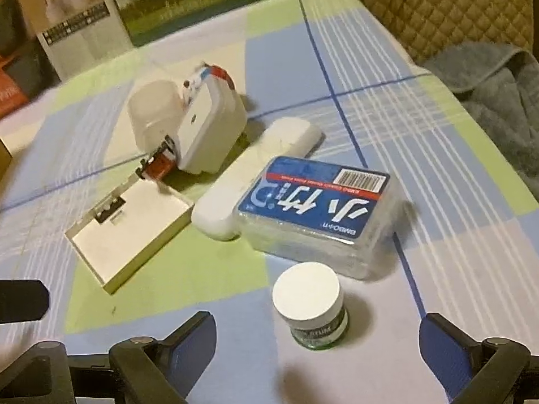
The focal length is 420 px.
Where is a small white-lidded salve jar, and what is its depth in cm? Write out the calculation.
Location: (307, 295)
Edges: (289, 268), (338, 339)
Size in the image = √((338 - 289)² + (339 - 268)²) = 86 px
True size ≈ 4.2 cm
Distance from the camera = focal length · true size / size in the image = 420 · 4.2 / 86 = 20.5 cm
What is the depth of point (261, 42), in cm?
45.5
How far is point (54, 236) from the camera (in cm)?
30.9
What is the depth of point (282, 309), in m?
0.18
